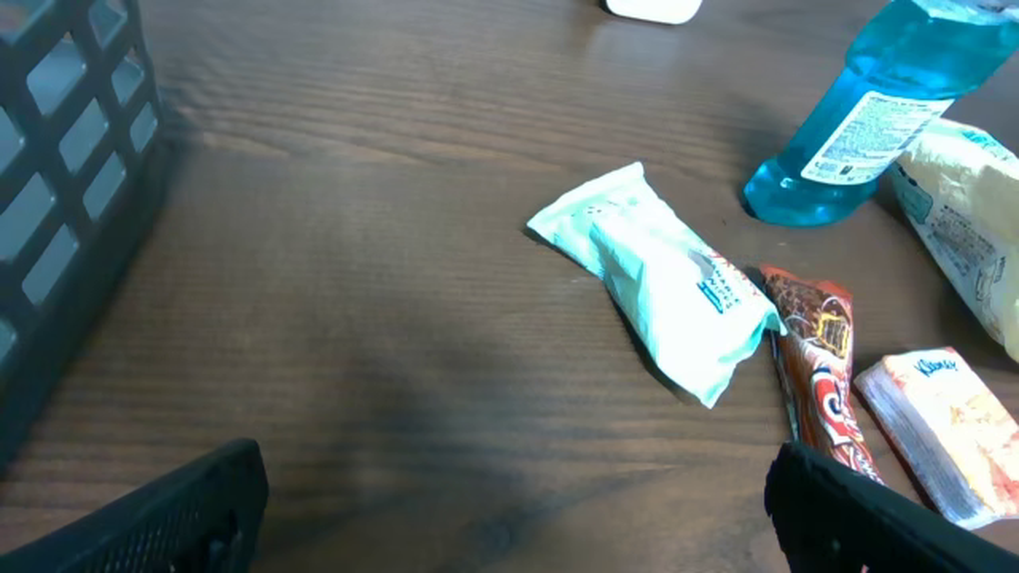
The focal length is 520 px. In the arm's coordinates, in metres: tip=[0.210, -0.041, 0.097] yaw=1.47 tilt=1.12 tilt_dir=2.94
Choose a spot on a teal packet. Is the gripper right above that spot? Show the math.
Teal packet: at (698, 311)
Where the gripper would land: (447, 568)
Error right in the image ≈ 0.099 m
Error up in the image ≈ 0.101 m
Image right, in the arm's axes = (cos(yaw), sin(yaw)) = (cos(1.47), sin(1.47)) = (0.101, 0.995)
Image up, in the arm's axes = (-sin(yaw), cos(yaw)) = (-0.995, 0.101)
Move = error right × image right + error up × image up = 0.099 × (0.101, 0.995) + 0.101 × (-0.995, 0.101) = (-0.090, 0.109) m
Target = tip + move = (0.210, -0.041) + (-0.090, 0.109) = (0.120, 0.068) m
Length of the move = √((-0.090)² + 0.109²) = 0.141 m
Lined up (within 0.02 m)? 0.141 ≥ 0.02, so no
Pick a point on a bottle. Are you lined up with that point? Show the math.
Bottle: at (932, 46)
Where the gripper would land: (447, 568)
Error right in the image ≈ 0.183 m
Error up in the image ≈ 0.189 m
Image right, in the arm's axes = (cos(yaw), sin(yaw)) = (cos(1.47), sin(1.47)) = (0.101, 0.995)
Image up, in the arm's axes = (-sin(yaw), cos(yaw)) = (-0.995, 0.101)
Move = error right × image right + error up × image up = 0.183 × (0.101, 0.995) + 0.189 × (-0.995, 0.101) = (-0.170, 0.201) m
Target = tip + move = (0.210, -0.041) + (-0.170, 0.201) = (0.040, 0.160) m
Length of the move = √((-0.170)² + 0.201²) = 0.263 m
Lined up (within 0.02 m)? 0.263 ≥ 0.02, so no
